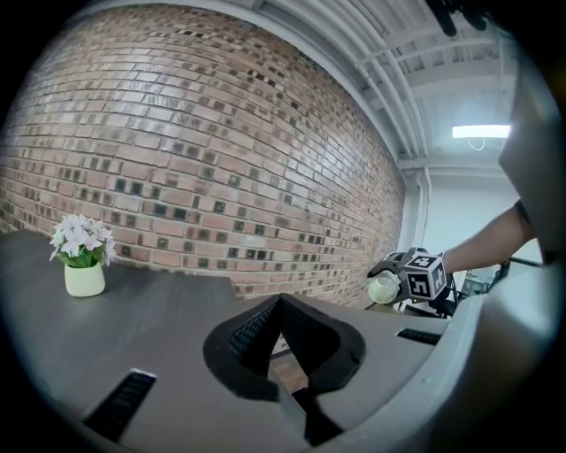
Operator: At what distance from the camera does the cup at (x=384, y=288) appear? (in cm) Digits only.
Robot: 27.7
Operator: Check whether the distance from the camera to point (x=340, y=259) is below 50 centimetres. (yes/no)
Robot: no
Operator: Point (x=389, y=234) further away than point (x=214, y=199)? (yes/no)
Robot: yes
